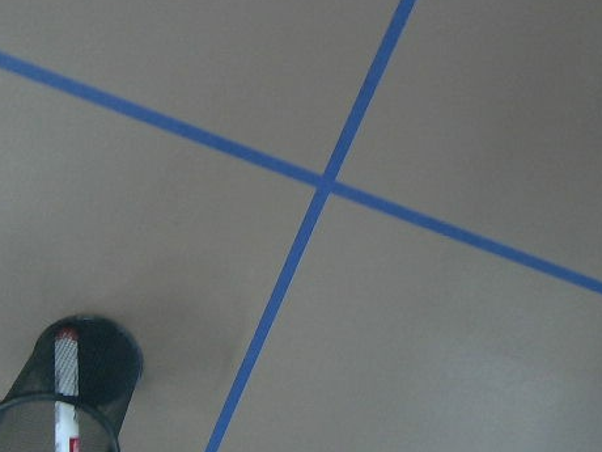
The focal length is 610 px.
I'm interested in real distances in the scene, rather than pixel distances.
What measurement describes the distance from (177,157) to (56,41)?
11.4 cm

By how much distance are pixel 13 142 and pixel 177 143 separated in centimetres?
11.5

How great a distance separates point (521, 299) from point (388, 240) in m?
0.131

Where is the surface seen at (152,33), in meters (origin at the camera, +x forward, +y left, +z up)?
(0.434, 0.105, 0.137)

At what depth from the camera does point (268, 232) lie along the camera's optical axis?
1.575 ft

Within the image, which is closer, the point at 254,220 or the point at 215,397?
the point at 254,220

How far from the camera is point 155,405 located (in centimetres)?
51.0

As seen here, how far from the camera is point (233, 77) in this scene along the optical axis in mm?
445

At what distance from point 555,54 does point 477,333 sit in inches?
9.33

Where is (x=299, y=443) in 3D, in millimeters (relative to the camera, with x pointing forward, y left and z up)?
(529, 1, -186)

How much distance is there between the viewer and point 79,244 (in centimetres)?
46.9

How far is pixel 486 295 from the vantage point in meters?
0.508

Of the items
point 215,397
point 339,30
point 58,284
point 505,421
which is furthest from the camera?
point 505,421

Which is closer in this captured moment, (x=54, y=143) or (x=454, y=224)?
(x=54, y=143)

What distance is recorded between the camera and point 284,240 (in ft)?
1.583

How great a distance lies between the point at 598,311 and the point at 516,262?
9.2 cm

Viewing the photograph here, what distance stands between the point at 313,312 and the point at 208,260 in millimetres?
95

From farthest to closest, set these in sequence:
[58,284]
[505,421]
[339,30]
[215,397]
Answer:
[505,421], [215,397], [58,284], [339,30]

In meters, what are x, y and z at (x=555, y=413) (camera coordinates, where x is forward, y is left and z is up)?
(0.547, -0.231, -0.170)

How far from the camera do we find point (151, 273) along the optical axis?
1.574 feet

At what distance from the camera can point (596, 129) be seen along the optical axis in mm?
465

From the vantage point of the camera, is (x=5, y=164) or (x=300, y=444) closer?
(x=5, y=164)

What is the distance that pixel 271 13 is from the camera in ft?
1.425
